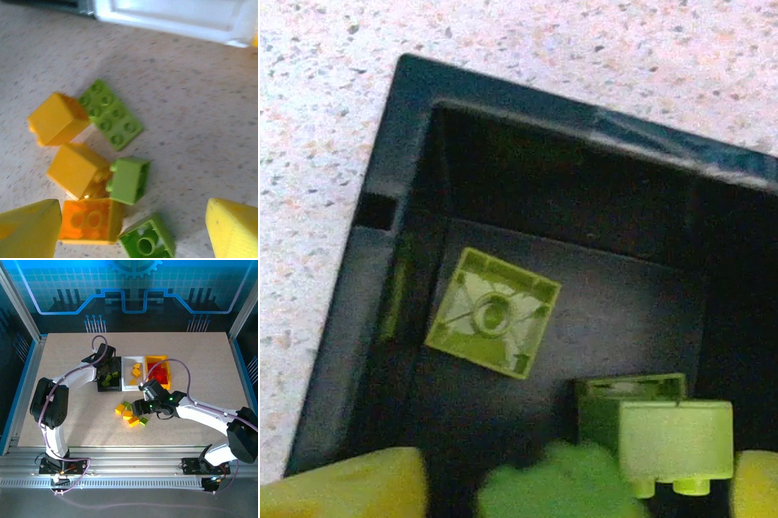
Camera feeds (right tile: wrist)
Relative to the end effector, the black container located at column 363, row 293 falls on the left.
